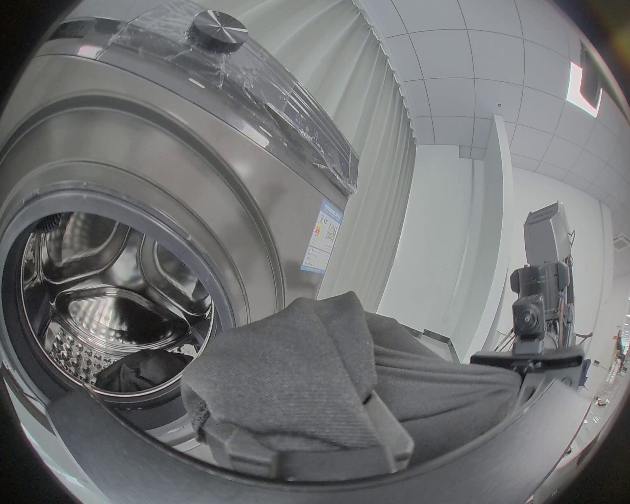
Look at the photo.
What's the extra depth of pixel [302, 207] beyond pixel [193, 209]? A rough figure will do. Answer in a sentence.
Subtracting the depth of pixel [193, 209] from that of pixel [302, 207] gives 9 cm.
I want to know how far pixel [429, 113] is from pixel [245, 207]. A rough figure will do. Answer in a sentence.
A string stretched from pixel [429, 113] to pixel [245, 207] would measure 291 cm.
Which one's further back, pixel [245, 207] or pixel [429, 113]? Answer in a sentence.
From the camera's viewpoint, the farther of pixel [245, 207] and pixel [429, 113] is pixel [429, 113].
